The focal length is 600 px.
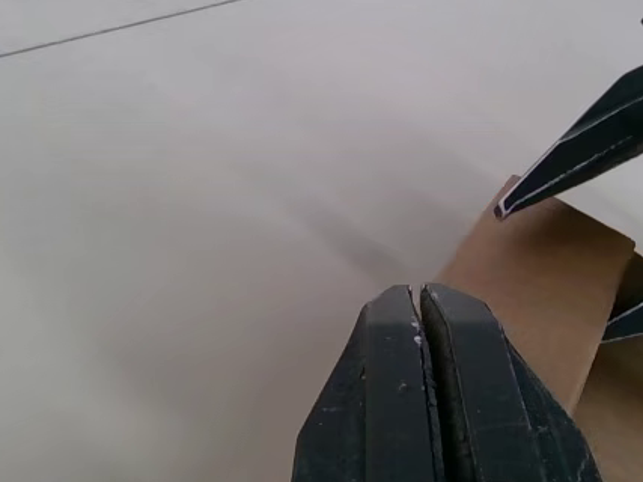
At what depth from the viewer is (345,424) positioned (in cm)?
6.5

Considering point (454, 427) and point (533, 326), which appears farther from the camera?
point (533, 326)

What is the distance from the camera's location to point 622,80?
123mm

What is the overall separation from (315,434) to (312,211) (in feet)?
0.49

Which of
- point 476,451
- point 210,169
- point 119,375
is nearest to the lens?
point 476,451

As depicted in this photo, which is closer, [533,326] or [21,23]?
[533,326]

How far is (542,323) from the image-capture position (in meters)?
0.11

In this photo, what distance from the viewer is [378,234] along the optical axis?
214mm

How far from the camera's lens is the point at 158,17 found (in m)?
0.27

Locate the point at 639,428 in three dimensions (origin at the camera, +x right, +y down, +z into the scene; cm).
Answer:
(6.1, 3.6, 10.8)

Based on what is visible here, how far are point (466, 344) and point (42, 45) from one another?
8.75 inches

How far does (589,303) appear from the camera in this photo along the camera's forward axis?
112 mm

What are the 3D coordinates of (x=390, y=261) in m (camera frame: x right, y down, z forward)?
(0.024, 0.007, 0.206)

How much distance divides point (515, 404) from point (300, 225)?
14.8cm

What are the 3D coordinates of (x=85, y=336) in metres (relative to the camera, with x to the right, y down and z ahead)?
(-0.061, 0.025, 0.155)

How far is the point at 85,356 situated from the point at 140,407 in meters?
0.02

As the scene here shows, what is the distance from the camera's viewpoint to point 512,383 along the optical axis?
0.214 ft

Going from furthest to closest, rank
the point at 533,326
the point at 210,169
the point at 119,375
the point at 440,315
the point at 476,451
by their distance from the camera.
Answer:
the point at 210,169, the point at 119,375, the point at 533,326, the point at 440,315, the point at 476,451

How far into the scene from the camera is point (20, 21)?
0.24 m

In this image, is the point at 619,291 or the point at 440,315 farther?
the point at 619,291

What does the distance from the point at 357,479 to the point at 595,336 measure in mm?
69

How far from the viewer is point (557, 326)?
4.26 inches
